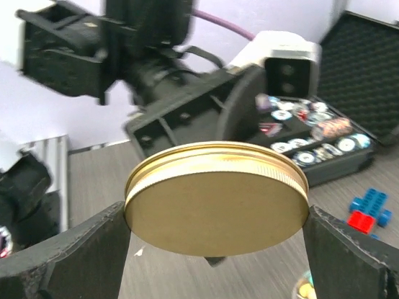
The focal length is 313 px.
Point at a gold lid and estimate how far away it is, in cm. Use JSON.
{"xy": [216, 197], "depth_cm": 12.0}
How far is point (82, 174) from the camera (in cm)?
64.0
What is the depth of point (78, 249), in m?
0.09
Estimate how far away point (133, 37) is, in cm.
24.1
